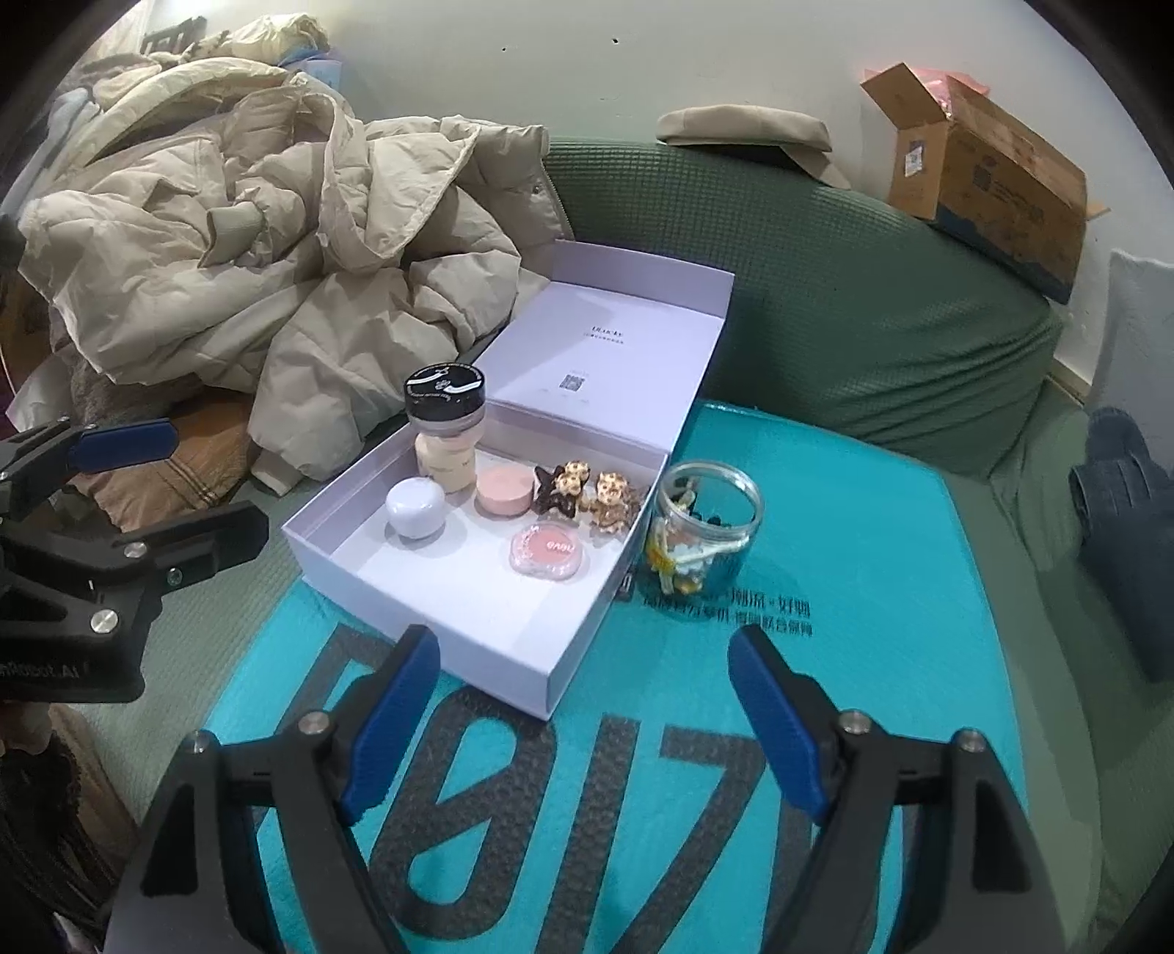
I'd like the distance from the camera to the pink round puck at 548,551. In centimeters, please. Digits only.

34.1

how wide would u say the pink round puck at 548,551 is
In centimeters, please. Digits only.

5.4

